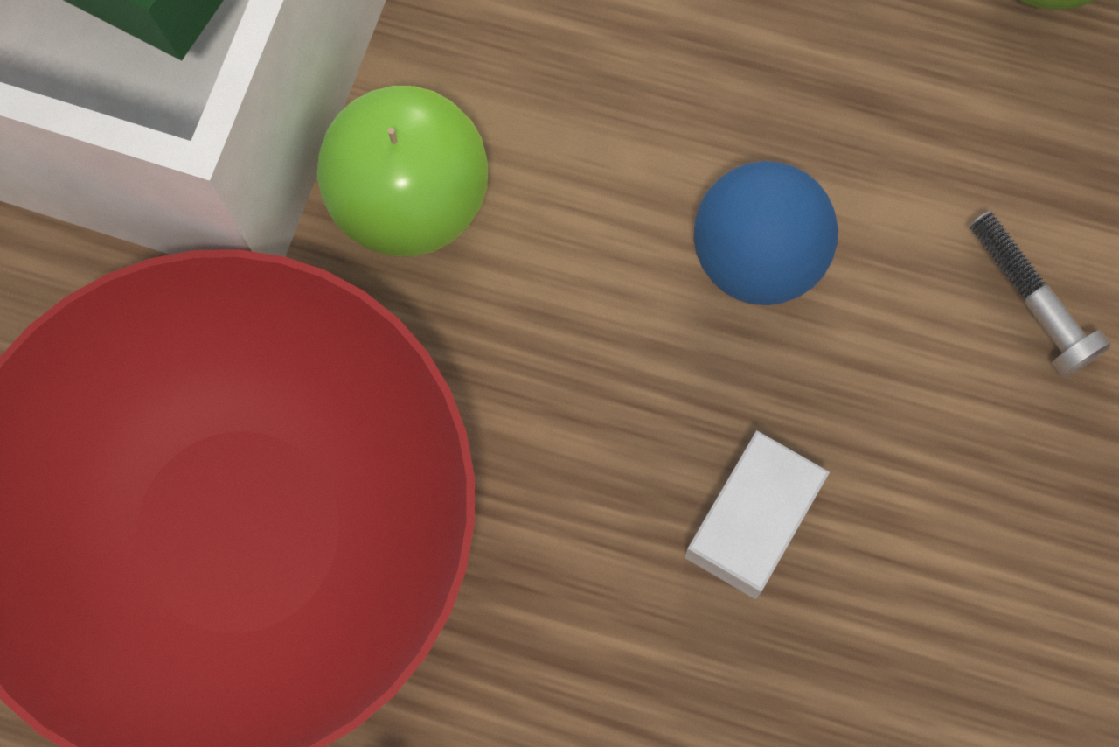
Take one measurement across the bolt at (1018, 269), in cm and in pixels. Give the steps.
Real size ~ 7.3 cm
Endpoints: (979, 217), (1089, 363)
Size in pixels = sqrt((1089 - 979)**2 + (363 - 217)**2) = 183 px
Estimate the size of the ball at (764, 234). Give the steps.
Real size ~ 5.5 cm
Endpoints: (715, 284), (817, 182)
Size in pixels = sqrt((817 - 715)**2 + (284 - 182)**2) = 144 px
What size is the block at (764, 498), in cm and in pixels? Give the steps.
Real size ~ 5.6 cm
Endpoints: (719, 578), (791, 452)
Size in pixels = sqrt((791 - 719)**2 + (578 - 452)**2) = 145 px
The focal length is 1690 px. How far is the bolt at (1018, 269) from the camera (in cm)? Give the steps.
Depth = focal length * real size / size in pixels = 1690 * 7.3 / 183 = 67.4 cm
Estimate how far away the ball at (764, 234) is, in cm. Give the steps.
Depth = focal length * real size / size in pixels = 1690 * 5.5 / 144 = 64.5 cm
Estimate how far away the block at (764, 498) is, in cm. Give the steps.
Depth = focal length * real size / size in pixels = 1690 * 5.6 / 145 = 65.3 cm
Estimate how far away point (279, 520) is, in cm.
66.9
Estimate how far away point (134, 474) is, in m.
0.674
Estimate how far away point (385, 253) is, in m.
0.672
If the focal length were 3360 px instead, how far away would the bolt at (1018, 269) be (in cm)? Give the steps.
Depth = focal length * real size / size in pixels = 3360 * 7.3 / 183 = 134.0 cm
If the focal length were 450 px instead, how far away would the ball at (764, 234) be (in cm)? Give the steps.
Depth = focal length * real size / size in pixels = 450 * 5.5 / 144 = 17.2 cm
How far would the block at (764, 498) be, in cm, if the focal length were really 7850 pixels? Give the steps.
Depth = focal length * real size / size in pixels = 7850 * 5.6 / 145 = 303.2 cm
